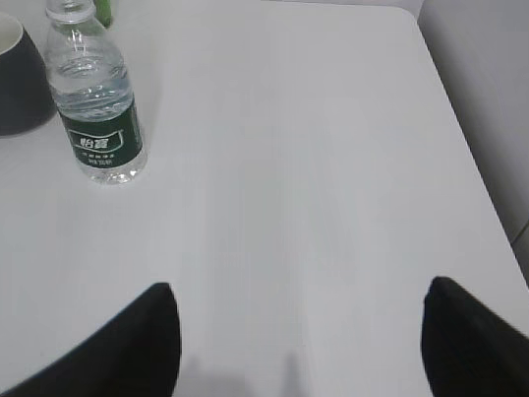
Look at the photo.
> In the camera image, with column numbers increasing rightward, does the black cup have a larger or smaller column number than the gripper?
smaller
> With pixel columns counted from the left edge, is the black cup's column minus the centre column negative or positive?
negative
